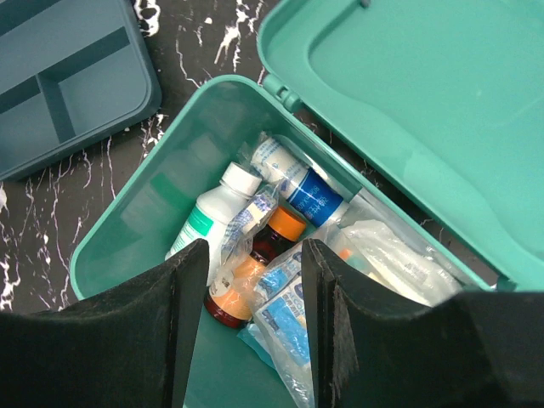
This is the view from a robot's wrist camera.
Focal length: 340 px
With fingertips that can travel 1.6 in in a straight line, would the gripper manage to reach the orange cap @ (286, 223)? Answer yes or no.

No.

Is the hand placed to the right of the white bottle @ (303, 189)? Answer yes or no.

No.

